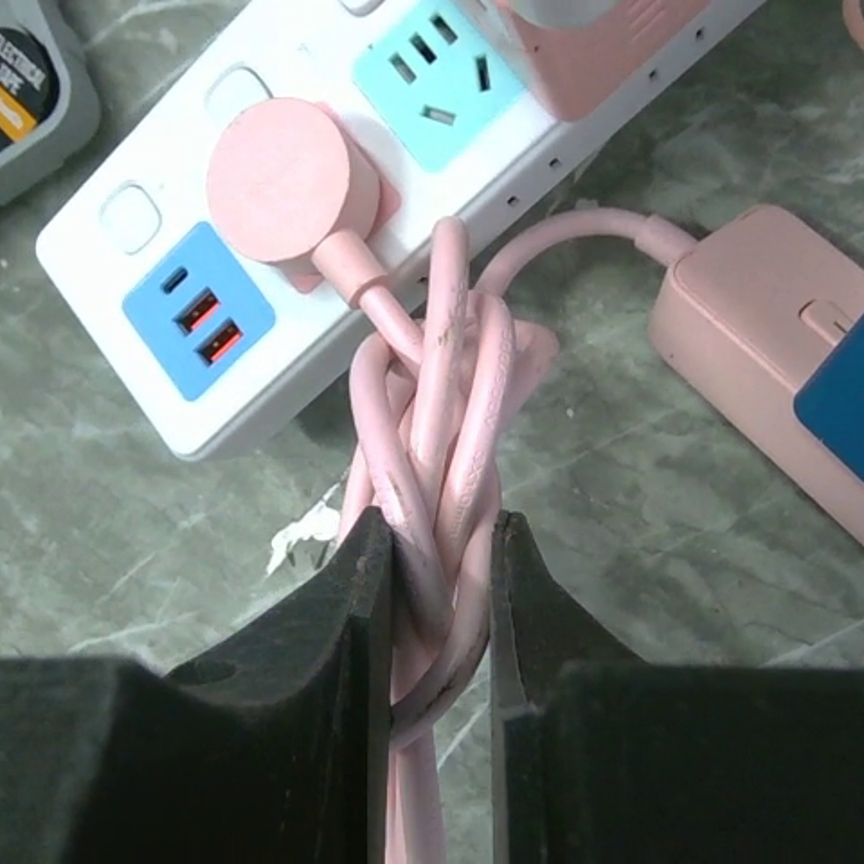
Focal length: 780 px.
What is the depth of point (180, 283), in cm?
19.6
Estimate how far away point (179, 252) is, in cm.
19.5
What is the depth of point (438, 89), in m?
0.173
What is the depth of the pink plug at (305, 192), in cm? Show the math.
Real span ≈ 3.8 cm
Opposite edges: (215, 151), (374, 223)
Span in pixels = √((374 − 215)² + (223 − 151)²) = 175 px
Depth = focal length × real span / span in pixels = 780 × 3.8 / 175 = 16.9 cm
